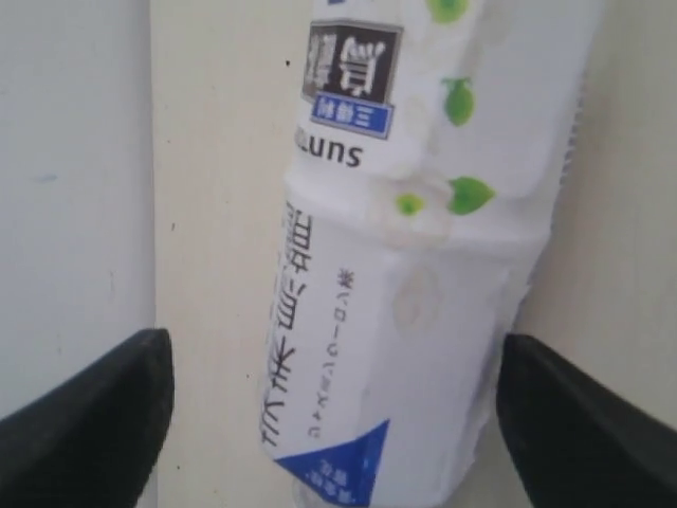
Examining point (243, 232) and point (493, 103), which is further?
point (243, 232)

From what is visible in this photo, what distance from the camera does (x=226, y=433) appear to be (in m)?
0.232

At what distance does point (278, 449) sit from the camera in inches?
4.86

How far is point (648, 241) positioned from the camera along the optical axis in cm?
13.1

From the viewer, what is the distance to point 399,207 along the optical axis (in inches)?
3.82

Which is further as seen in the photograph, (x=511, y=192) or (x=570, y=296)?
(x=570, y=296)

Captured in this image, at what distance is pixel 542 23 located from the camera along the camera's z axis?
0.090m

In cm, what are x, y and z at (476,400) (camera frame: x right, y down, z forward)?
(3.0, 3.6, 11.2)

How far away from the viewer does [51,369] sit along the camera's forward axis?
0.712 ft

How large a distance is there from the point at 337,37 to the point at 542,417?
0.082m

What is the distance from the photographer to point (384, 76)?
0.094 metres

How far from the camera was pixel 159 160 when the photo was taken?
24.0 centimetres

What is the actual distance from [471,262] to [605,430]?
1.36 inches

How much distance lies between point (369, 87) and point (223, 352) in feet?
0.537

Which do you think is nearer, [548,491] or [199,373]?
[548,491]

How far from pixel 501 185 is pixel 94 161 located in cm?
18.3

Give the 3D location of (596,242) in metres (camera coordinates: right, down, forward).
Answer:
(0.068, 0.003, 0.137)

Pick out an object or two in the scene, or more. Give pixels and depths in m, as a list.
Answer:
- bottle (413, 275): 0.100 m
